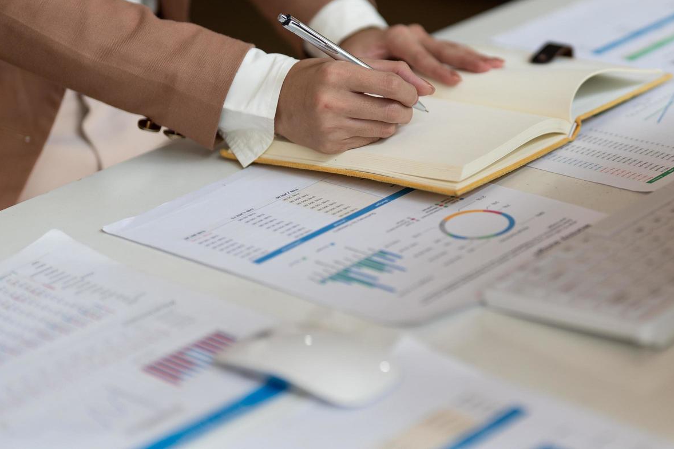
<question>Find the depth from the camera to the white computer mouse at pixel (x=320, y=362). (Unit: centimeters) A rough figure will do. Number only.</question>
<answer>81</answer>
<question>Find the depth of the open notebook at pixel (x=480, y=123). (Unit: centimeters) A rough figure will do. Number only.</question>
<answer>109</answer>
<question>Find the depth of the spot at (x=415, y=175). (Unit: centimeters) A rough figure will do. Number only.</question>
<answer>102</answer>
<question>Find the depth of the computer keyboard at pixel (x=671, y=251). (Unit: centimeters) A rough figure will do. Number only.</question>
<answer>90</answer>
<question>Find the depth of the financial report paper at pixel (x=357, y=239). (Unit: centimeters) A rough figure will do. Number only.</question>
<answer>97</answer>
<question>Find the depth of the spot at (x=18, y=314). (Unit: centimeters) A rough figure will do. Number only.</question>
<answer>90</answer>
